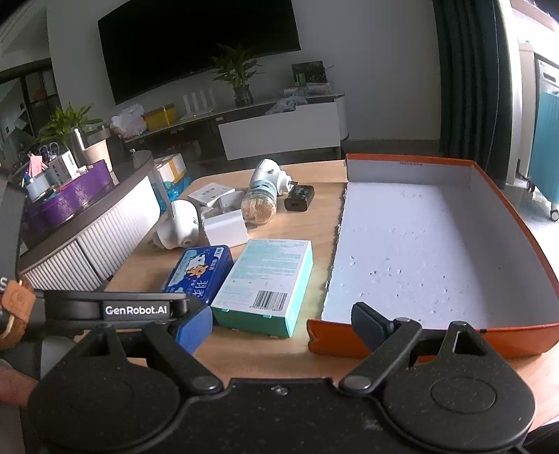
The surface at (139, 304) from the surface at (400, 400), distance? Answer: 0.118 metres
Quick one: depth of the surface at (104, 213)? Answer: 0.514 metres
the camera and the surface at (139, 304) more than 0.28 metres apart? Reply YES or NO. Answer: NO
